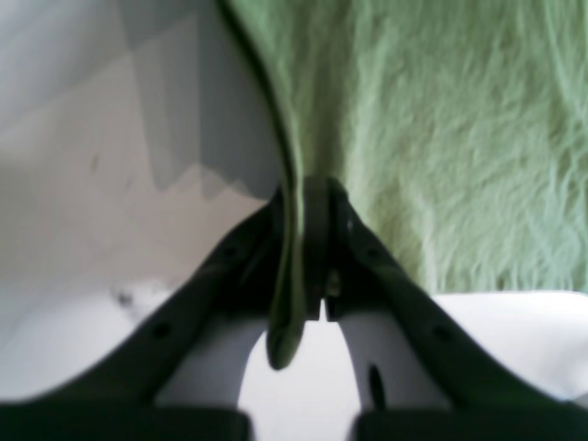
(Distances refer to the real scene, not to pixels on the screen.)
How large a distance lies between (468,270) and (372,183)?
0.09 metres

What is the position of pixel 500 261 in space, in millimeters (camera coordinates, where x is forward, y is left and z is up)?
(198, -126, -25)

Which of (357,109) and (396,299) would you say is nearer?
(396,299)

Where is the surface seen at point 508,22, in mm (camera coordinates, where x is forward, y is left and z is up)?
(152, -101, 93)

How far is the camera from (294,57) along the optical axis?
0.363 ft

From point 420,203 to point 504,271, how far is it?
97 millimetres

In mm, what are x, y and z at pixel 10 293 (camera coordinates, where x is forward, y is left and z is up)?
(93, 78, -20)

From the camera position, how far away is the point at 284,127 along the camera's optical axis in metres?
0.11

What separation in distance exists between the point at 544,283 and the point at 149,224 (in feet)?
0.86

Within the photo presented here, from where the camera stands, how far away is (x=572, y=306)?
26.3cm

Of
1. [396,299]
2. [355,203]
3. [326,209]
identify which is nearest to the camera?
[396,299]

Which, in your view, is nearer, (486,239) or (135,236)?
(135,236)

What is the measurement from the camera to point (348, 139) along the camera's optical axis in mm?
125

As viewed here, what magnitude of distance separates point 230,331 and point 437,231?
12.2 centimetres

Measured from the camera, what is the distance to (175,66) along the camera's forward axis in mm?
97

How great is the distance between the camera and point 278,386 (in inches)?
5.56

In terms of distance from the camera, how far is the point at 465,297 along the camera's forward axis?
0.19m

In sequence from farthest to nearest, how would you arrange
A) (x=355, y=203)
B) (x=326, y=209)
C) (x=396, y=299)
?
(x=355, y=203), (x=326, y=209), (x=396, y=299)

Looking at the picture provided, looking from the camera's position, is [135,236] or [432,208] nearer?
[135,236]

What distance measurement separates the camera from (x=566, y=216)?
0.742 ft

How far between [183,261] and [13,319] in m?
0.05

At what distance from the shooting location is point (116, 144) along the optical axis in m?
0.10

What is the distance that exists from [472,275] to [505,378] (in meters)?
0.15
